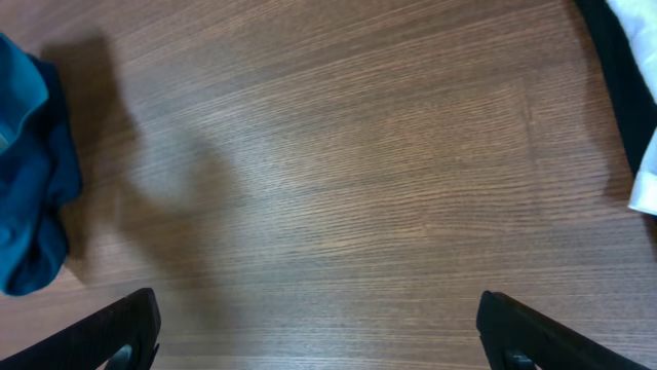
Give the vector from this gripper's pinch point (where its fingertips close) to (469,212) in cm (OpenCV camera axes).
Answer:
(10.2, -1.5, 14.0)

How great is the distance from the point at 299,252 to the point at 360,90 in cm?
13.9

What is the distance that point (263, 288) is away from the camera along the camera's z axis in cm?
28.9

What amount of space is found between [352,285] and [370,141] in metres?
0.114

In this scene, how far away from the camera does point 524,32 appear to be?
22.1 cm

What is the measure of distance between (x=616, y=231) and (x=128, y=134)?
1.350 ft

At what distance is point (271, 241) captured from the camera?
0.285 m

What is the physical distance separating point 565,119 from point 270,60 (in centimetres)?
22.3

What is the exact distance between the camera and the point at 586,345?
63 mm

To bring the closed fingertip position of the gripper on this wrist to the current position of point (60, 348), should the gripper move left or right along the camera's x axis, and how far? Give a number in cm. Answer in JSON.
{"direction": "left", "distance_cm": 4.8}

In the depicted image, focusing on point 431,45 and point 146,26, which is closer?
point 431,45

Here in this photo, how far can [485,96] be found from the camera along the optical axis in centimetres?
23.0

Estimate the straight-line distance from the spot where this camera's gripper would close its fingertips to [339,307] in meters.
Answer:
0.184

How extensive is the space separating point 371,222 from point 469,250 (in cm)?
7.3

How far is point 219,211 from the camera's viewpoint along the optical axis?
30.2cm

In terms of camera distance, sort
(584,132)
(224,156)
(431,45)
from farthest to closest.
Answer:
(224,156) → (431,45) → (584,132)

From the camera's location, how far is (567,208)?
215 mm

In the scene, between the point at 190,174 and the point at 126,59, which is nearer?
the point at 190,174

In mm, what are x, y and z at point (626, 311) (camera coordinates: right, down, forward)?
(188, 80, 206)

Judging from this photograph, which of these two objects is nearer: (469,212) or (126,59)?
(469,212)

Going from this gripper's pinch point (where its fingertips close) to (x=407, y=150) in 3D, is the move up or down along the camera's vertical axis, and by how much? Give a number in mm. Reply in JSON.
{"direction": "up", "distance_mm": 60}

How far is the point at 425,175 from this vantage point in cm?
24.4

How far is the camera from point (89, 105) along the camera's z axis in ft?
1.158

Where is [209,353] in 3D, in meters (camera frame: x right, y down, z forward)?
(-0.108, 0.157, 0.308)

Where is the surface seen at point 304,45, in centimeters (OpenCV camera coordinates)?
(-1.7, -11.3, 27.2)

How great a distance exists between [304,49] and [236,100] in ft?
0.243

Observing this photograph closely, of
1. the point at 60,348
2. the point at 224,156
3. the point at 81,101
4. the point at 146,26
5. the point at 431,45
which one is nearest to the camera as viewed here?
the point at 60,348
